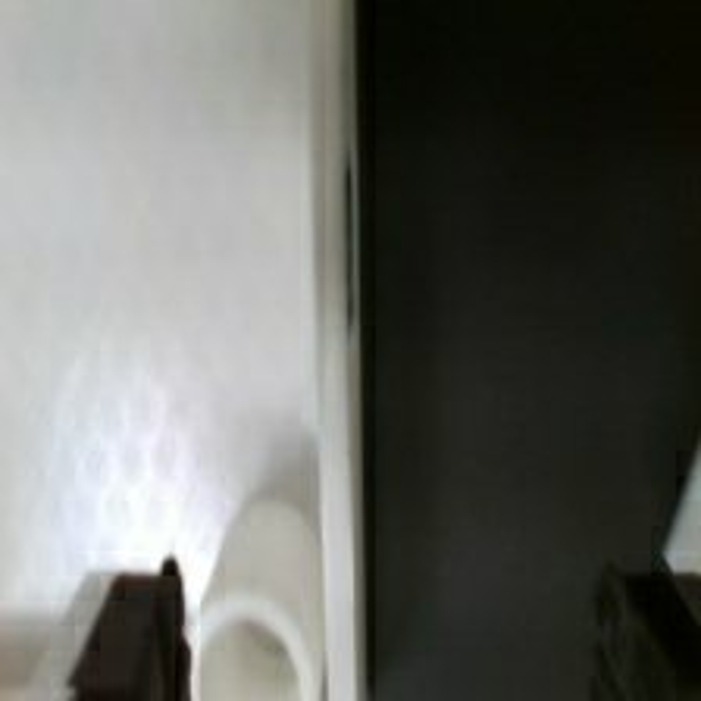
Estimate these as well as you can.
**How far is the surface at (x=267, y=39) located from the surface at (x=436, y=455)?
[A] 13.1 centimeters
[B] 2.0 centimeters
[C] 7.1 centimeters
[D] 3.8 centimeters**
C

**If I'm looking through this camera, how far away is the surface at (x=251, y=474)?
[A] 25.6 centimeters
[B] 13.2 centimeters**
B

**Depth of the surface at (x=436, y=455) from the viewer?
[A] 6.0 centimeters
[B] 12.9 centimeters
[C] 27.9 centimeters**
B

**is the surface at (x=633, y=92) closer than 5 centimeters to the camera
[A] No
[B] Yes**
A

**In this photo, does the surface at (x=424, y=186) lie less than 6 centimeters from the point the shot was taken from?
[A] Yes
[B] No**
B

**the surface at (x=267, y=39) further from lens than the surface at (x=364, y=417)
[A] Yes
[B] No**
B

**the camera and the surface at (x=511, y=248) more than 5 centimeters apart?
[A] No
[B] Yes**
B

